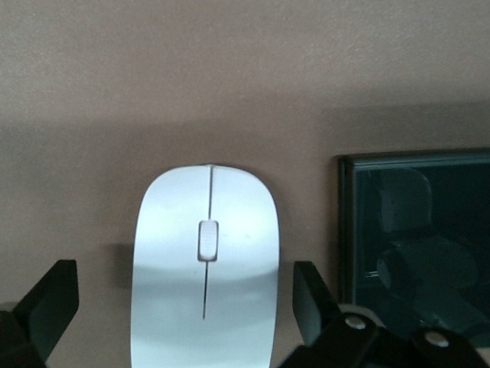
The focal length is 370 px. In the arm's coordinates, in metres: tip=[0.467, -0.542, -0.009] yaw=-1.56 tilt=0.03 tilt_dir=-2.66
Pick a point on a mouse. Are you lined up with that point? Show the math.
Mouse: at (207, 264)
Going straight down, the gripper lands at: (185, 283)
Offset right in the image ≈ 0.010 m
Offset up in the image ≈ 0.021 m
Image right, in the arm's axes = (cos(yaw), sin(yaw)) = (cos(-1.56), sin(-1.56)) = (0.011, -1.000)
Image up, in the arm's axes = (-sin(yaw), cos(yaw)) = (1.000, 0.011)
Move = offset right · image right + offset up · image up = 0.010 · (0.011, -1.000) + 0.021 · (1.000, 0.011) = (0.021, -0.010) m
Goal = tip + move = (0.467, -0.542) + (0.021, -0.010) = (0.488, -0.552) m
Length of the move = √(0.021² + (-0.010)²) = 0.023 m
Lined up (within 0.02 m)? 0.023 ≥ 0.02, so no
